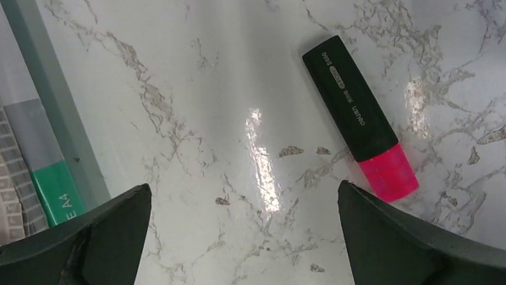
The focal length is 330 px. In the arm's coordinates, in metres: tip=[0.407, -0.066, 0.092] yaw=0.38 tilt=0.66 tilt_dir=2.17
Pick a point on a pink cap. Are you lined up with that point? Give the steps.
Pink cap: pixel (389, 174)
Where the gripper would land if lowered straight down: (263, 150)
Error right in the image ≈ 0.077 m
Error up in the image ≈ -0.008 m
Image right, in the arm's axes = (cos(yaw), sin(yaw)) = (cos(0.38), sin(0.38)) = (0.929, 0.371)
Image up, in the arm's axes = (-sin(yaw), cos(yaw)) = (-0.371, 0.929)
Move = error right · image right + error up · image up = 0.077 · (0.929, 0.371) + (-0.008) · (-0.371, 0.929) = (0.075, 0.021) m
Target = tip + move = (0.407, -0.066) + (0.075, 0.021) = (0.482, -0.045) m
Distance to move = √(0.075² + 0.021²) = 0.078 m
Lined up (within 0.02 m)? 0.078 ≥ 0.02, so no
